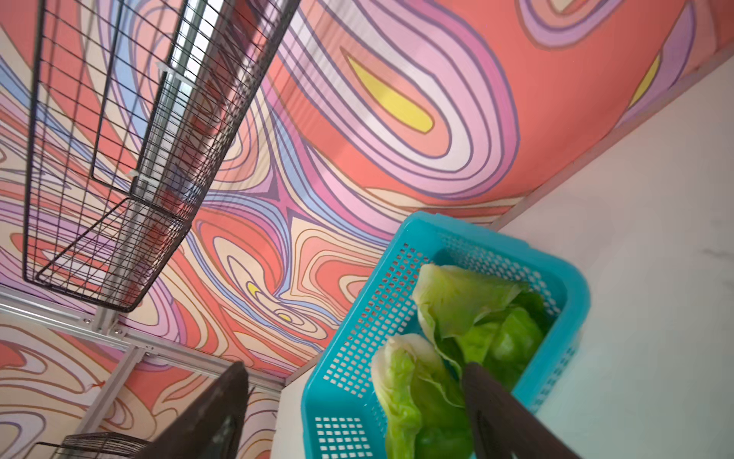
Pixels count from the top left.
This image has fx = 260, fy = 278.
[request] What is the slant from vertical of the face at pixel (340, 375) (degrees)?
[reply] 12
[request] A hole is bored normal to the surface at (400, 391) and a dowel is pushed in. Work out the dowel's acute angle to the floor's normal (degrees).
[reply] 24
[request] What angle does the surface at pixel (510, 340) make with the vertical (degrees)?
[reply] 27
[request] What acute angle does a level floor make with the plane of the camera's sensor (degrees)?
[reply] 65
